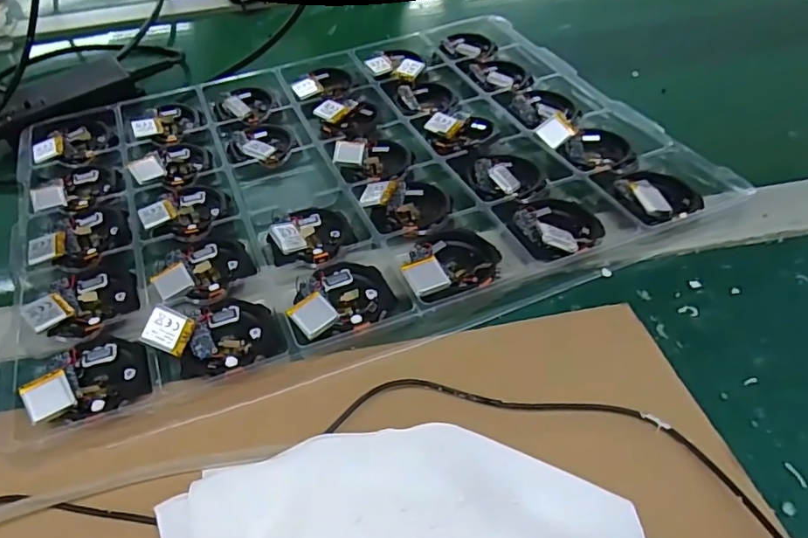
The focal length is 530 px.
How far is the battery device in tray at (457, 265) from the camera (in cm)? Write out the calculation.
Opposite edges: (405, 279), (497, 249)
Physical size ≈ 5.7 cm
Size in pixels = √((497 - 405)² + (279 - 249)²) = 97 px
Depth = focal length × physical size / size in pixels = 530 × 5.7 / 97 = 31.1 cm
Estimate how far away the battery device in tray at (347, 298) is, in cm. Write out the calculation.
Opposite edges: (287, 316), (387, 282)
Physical size ≈ 6.0 cm
Size in pixels = √((387 - 287)² + (316 - 282)²) = 106 px
Depth = focal length × physical size / size in pixels = 530 × 6.0 / 106 = 30.0 cm
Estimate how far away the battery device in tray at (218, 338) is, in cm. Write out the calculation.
Opposite edges: (164, 352), (284, 339)
Physical size ≈ 6.5 cm
Size in pixels = √((284 - 164)² + (352 - 339)²) = 121 px
Depth = focal length × physical size / size in pixels = 530 × 6.5 / 121 = 28.5 cm
